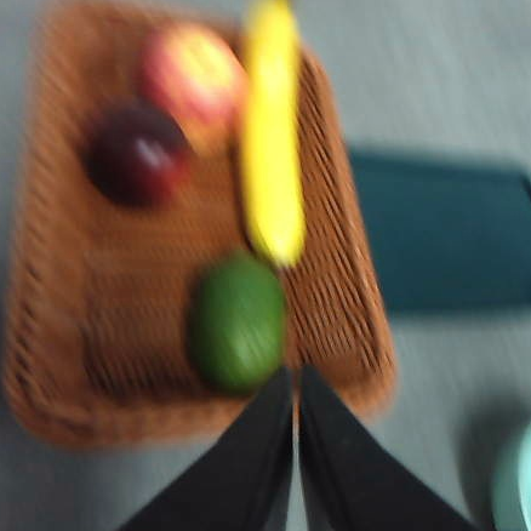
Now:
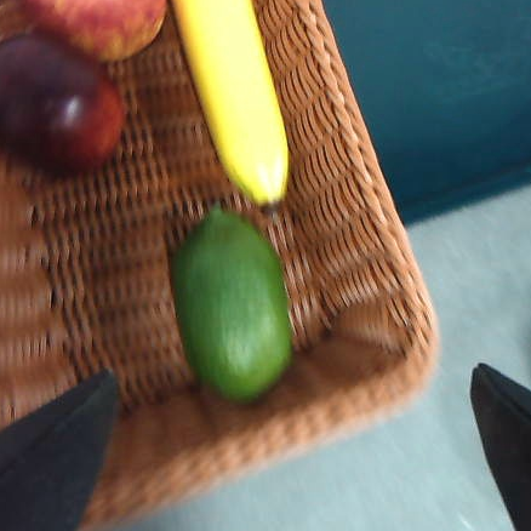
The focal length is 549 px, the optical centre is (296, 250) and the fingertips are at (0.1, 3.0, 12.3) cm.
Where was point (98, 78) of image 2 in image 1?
[180, 142]
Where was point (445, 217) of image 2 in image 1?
[406, 335]
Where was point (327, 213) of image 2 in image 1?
[321, 284]
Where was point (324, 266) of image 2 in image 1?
[309, 323]
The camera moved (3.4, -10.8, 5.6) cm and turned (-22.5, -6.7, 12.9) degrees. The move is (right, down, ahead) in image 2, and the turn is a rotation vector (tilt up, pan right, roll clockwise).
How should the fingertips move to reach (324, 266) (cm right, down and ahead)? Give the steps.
In image 1: (309, 323)
Lens distortion: small
Without the rotation = (309, 323) rotated by (22.5, 6.7, -12.9) degrees = (367, 92)
Parallax in y = 92 − 266 = -174 px
Pixels from centre = 92 − 250 = -158 px
Depth = (focal length × move down − pixels from centre × move ahead) / parallax = (549 × (-10.8) − (-158) × 5.6) / (-174) = (-5929.2 − (-884.8)) / (-174) = -5044.4 / (-174) = 29.0 cm
Right of the camera = (x − centre x) × depth / focal length = (324 − 296) × 29.0 / 549 = 1.5 cm
Down from the camera = (y − centre y) × depth / focal length = (266 − 250) × 29.0 / 549 = 0.8 cm
From the fingertips = (right, down, depth) − fingertips = (1.5, 0.8, 29.0) − (0.1, 3.0, 12.3) = (1.4, -2.2, 16.7) cm
If I closed now, would that point be between the fingertips? no
